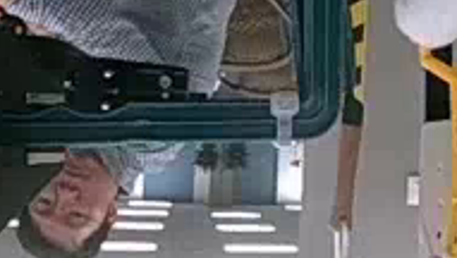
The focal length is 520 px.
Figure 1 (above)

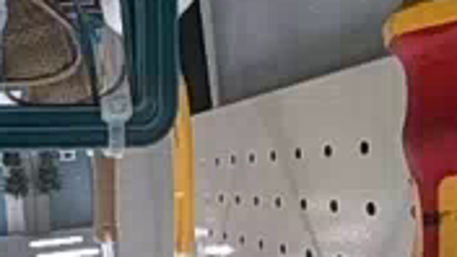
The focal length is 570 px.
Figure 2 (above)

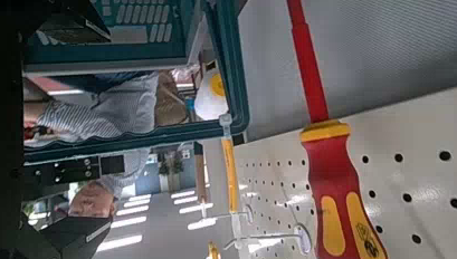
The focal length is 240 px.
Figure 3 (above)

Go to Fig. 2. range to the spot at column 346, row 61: 0.35 meters.
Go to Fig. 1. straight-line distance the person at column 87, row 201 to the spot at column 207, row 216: 3.12 meters.
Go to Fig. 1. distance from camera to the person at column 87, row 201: 1.17 meters.
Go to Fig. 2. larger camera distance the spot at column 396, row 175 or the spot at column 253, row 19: The spot at column 253, row 19.
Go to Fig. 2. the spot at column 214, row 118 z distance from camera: 0.44 meters.
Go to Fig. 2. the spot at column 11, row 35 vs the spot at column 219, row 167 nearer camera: The spot at column 219, row 167.
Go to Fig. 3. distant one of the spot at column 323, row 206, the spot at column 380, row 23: The spot at column 380, row 23.
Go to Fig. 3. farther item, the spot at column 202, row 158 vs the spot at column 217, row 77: The spot at column 202, row 158.
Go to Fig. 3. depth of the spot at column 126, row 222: 3.66 meters.
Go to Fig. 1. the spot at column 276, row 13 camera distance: 1.56 meters.
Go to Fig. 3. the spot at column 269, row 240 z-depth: 0.39 meters.
